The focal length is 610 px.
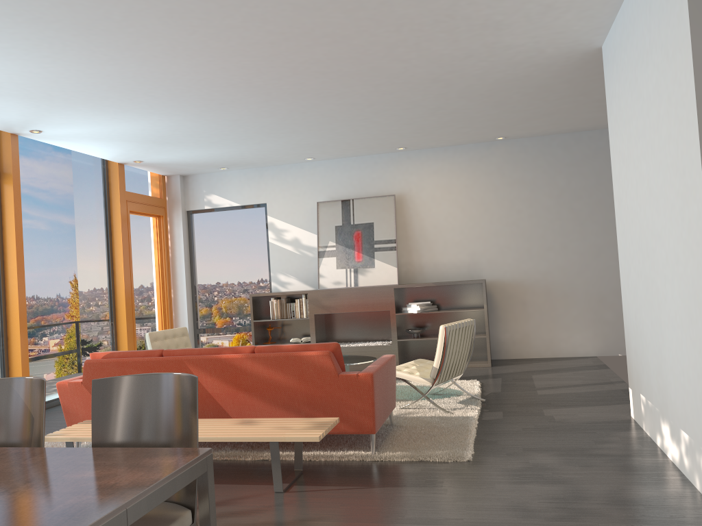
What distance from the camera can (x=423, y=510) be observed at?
11.0 ft

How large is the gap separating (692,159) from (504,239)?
18.6ft

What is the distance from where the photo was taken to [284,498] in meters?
3.69

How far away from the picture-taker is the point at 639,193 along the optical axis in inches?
167

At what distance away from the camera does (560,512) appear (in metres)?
3.22

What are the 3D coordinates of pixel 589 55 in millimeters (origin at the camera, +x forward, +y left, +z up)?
(5392, -2119, 1798)

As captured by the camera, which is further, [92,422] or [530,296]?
[530,296]

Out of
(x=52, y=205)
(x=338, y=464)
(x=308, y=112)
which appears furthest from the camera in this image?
(x=52, y=205)

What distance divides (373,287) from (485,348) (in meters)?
1.81

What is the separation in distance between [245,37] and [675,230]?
3.20m

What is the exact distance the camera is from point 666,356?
388cm

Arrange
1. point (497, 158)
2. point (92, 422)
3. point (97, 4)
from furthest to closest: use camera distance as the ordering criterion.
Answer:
1. point (497, 158)
2. point (97, 4)
3. point (92, 422)

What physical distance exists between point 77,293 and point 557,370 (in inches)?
244

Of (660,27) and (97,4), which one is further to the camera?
(97,4)

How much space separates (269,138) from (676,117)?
17.3ft

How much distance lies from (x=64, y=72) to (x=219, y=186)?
4838 mm

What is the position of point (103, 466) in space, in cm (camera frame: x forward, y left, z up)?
(212, 87, -73)

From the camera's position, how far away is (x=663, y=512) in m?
3.13

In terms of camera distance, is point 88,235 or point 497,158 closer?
point 88,235

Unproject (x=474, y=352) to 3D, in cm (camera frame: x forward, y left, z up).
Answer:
(867, -176, -135)

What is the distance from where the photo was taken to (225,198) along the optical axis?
9774 millimetres

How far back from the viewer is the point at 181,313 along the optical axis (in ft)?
32.1

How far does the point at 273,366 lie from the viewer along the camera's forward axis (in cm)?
441
